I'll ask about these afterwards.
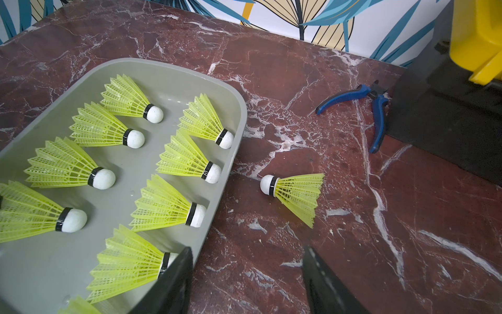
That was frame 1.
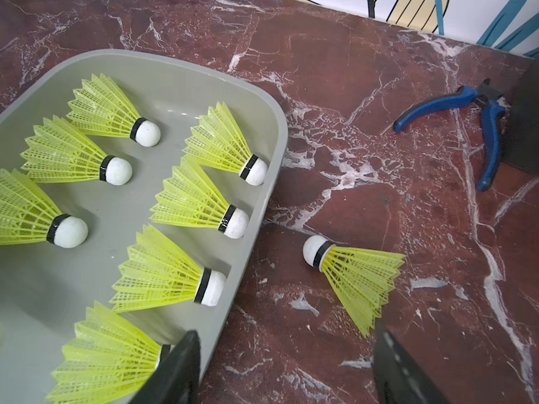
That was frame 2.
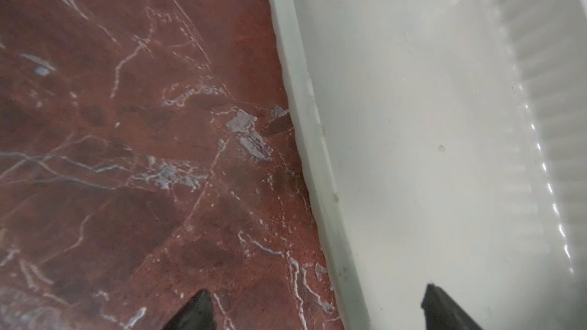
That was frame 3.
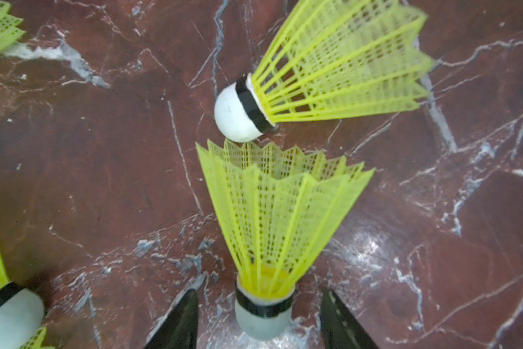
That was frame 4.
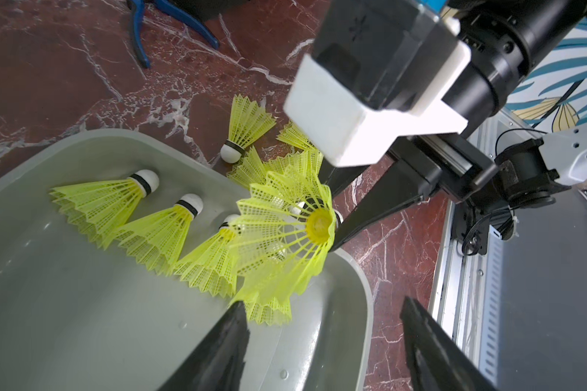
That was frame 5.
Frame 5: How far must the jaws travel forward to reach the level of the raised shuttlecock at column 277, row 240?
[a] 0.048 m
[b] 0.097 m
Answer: [a]
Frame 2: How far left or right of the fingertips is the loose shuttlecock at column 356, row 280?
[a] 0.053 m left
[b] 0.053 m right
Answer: [b]
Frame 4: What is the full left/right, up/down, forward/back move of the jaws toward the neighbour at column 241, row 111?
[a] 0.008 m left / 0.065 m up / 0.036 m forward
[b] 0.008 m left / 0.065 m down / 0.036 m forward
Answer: [a]
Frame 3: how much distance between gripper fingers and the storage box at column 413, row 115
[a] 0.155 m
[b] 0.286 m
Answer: [a]
